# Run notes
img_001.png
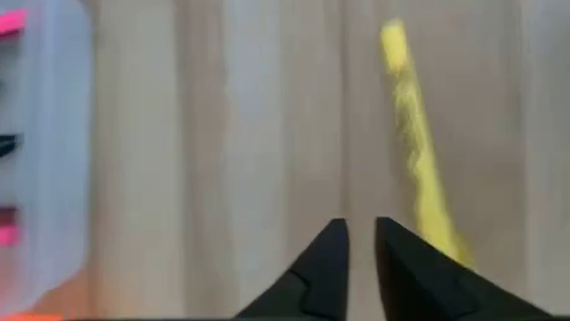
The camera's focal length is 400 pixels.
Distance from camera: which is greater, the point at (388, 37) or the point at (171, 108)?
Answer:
the point at (171, 108)
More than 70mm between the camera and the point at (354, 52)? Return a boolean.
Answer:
true
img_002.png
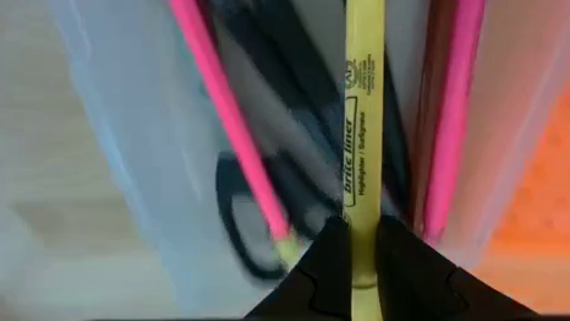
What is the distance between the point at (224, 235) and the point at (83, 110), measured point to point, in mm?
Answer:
89mm
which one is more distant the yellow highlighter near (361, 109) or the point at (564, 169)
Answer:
the point at (564, 169)
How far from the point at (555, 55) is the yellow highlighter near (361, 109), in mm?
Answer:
101mm
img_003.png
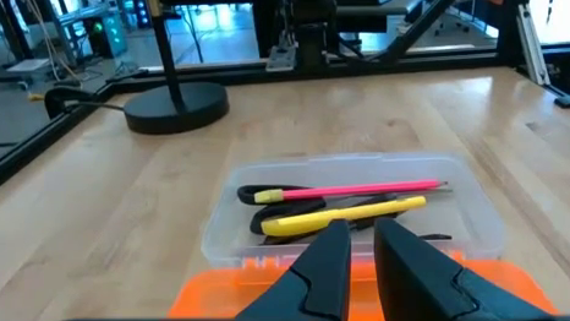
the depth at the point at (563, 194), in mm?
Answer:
352mm
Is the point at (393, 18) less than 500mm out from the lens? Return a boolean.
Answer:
false
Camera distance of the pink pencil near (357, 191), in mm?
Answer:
364mm
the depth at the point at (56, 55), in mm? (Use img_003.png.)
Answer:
4027mm
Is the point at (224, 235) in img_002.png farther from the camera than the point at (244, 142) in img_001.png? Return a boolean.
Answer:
true
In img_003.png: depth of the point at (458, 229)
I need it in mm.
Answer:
327mm
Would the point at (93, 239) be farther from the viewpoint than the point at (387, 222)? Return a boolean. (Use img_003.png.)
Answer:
true
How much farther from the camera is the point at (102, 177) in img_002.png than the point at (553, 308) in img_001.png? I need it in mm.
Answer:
42mm
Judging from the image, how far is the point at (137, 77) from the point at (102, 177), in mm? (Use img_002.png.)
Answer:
59mm
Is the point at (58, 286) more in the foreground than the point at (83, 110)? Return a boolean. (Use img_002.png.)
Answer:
false
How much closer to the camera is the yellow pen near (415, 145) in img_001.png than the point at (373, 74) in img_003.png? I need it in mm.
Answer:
574mm
